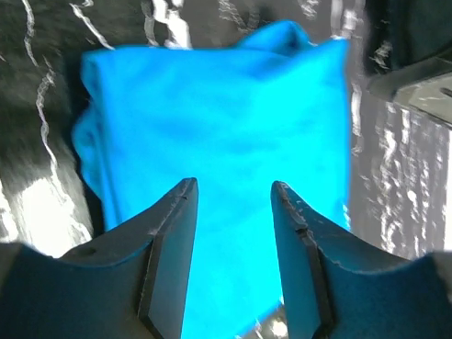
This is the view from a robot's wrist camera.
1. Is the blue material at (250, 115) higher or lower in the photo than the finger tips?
In the photo, the blue material at (250, 115) appears higher than the finger tips.
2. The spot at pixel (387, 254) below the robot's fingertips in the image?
Yes.
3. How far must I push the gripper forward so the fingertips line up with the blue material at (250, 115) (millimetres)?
102 millimetres in the pointing direction.
